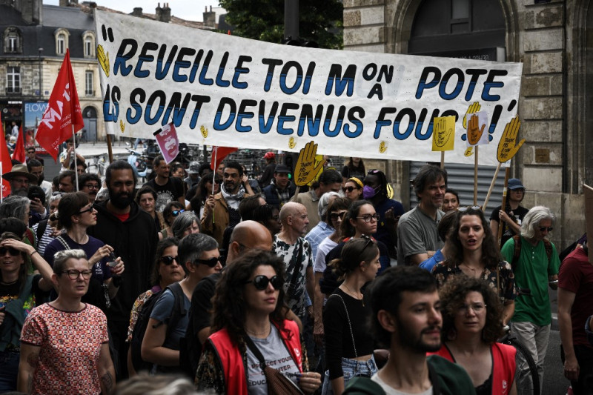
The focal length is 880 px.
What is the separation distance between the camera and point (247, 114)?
9125 mm

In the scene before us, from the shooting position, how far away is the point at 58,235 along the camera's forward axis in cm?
639

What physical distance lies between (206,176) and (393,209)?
122 inches

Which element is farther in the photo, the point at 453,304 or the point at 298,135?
the point at 298,135

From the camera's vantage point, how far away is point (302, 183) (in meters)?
8.91

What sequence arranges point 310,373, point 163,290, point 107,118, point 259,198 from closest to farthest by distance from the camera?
point 310,373 < point 163,290 < point 259,198 < point 107,118

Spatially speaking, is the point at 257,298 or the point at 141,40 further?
the point at 141,40

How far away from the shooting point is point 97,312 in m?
5.12

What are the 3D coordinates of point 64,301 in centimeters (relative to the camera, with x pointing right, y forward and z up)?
(-132, 502, -59)

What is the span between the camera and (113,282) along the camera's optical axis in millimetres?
6281

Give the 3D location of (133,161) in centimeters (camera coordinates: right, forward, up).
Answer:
(-596, 3231, 133)

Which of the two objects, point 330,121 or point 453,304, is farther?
point 330,121

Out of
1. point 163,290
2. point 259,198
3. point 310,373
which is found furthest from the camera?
point 259,198

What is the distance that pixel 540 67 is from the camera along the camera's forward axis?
13438 mm

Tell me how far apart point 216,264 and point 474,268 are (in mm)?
1577

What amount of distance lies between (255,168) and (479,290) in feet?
74.6

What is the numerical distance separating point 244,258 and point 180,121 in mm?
4991

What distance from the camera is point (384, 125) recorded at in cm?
955

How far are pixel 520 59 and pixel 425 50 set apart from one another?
2.33m

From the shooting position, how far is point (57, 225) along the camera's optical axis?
6984 mm

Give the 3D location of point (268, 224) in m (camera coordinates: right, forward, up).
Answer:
(-0.21, 6.56, -0.20)

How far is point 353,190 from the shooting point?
29.1 ft

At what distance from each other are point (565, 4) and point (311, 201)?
5.93 meters
